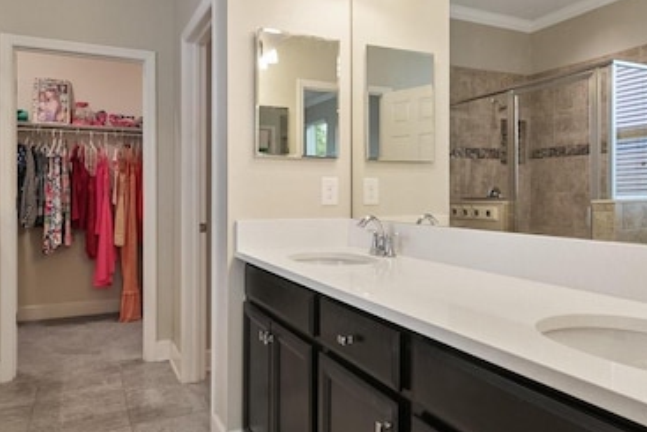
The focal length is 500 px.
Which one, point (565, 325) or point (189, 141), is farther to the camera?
point (189, 141)

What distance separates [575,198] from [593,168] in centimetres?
9

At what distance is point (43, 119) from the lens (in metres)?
4.38

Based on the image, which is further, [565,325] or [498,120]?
[498,120]

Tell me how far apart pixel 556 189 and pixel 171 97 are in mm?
2692

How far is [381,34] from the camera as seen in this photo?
2205 mm

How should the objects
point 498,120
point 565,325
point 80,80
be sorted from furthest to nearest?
point 80,80 > point 498,120 > point 565,325

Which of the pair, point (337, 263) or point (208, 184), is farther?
point (208, 184)

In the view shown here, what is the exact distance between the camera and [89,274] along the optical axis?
4646 mm

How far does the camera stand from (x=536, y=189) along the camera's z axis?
147cm

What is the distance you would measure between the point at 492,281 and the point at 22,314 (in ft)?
14.2

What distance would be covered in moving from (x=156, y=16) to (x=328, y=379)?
289cm

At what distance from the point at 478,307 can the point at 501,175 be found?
65cm

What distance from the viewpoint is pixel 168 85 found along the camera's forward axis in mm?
3382

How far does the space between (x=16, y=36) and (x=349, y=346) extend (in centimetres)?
294

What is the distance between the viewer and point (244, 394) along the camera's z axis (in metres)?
2.15

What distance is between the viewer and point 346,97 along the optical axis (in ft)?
7.76

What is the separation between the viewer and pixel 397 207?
214 cm

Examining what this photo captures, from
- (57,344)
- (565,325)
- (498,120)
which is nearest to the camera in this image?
(565,325)

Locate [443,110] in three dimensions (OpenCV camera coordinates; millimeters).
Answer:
(458, -403, 1898)

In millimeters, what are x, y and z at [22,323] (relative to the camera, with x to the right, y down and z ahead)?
(-2561, 912, 4373)

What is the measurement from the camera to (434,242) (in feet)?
6.17

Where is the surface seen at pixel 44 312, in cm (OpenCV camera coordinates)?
(-244, 85, 450)
